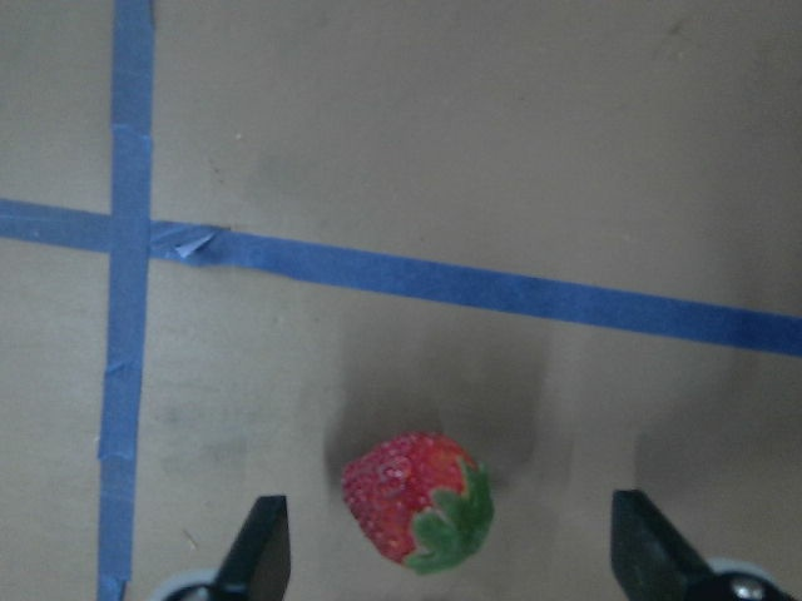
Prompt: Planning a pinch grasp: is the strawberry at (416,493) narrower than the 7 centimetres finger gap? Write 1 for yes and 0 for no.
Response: 1

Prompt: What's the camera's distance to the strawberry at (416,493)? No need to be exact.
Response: I'd estimate 5 inches.

